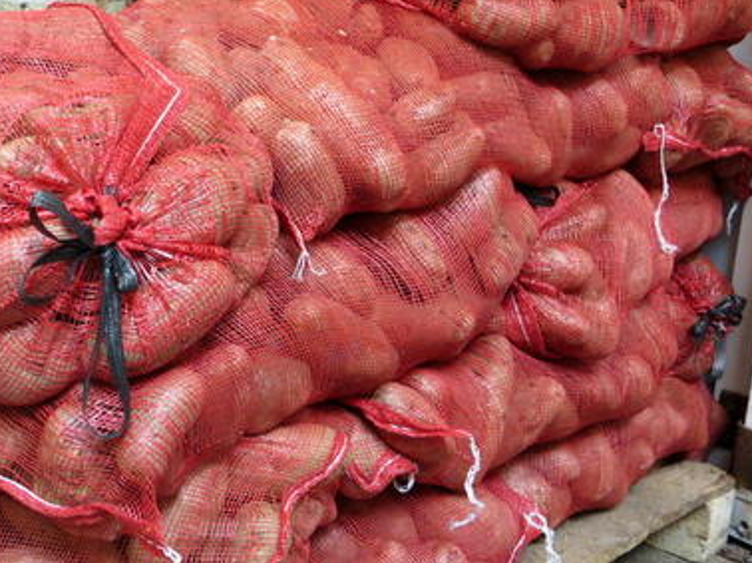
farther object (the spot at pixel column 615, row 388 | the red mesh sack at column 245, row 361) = the spot at pixel column 615, row 388
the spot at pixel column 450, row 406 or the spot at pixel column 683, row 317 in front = the spot at pixel column 450, row 406
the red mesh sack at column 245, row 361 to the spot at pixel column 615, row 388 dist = 0.58m
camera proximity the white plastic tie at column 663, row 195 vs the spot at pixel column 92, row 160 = the spot at pixel column 92, row 160
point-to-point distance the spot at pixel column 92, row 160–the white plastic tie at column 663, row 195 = 0.83m
